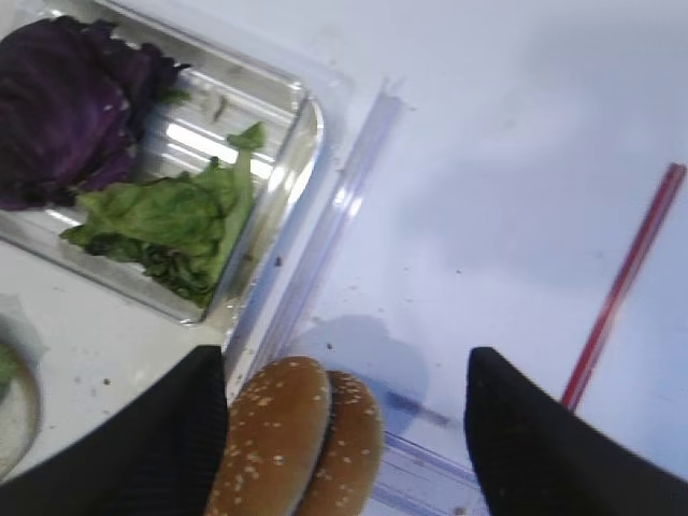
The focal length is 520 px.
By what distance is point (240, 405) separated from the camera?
10.21 inches

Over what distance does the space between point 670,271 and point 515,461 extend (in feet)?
0.888

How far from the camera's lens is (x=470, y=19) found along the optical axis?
1.033ft

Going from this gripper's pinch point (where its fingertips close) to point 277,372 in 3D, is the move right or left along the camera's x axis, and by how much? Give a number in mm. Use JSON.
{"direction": "left", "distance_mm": 34}

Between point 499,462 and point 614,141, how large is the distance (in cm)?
26.9

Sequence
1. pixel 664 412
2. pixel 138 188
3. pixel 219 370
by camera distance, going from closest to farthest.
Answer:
1. pixel 219 370
2. pixel 138 188
3. pixel 664 412

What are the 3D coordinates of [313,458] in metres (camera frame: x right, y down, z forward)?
(-0.014, 0.091, 0.222)

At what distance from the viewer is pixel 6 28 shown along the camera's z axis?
31.9 cm

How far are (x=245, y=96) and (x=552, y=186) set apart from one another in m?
0.188

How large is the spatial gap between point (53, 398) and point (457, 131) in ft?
0.940

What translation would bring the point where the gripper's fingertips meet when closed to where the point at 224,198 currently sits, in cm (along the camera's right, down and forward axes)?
(-6.6, -5.7, 16.5)

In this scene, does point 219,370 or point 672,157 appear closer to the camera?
point 219,370

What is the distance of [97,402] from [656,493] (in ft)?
1.032

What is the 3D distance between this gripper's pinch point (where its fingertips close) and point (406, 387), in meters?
0.200

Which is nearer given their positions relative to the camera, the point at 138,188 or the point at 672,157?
the point at 138,188

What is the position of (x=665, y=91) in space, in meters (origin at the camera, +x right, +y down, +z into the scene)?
(0.187, -0.088, 0.311)

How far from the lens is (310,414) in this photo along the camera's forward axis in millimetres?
230

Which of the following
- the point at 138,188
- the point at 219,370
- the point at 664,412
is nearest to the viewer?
the point at 219,370

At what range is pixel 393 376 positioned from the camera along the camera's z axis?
309 mm

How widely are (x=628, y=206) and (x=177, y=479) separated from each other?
0.298 metres

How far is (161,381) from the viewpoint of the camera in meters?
0.099

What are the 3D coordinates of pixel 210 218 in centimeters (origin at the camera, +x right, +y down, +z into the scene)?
(-7.4, -1.2, 28.4)

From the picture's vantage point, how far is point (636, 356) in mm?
306

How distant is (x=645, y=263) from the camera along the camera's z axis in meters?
0.308

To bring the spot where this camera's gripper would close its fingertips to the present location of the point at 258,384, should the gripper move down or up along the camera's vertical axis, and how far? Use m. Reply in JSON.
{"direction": "down", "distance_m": 0.038}

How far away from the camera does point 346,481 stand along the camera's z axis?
0.230 meters

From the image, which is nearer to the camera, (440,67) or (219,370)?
(219,370)
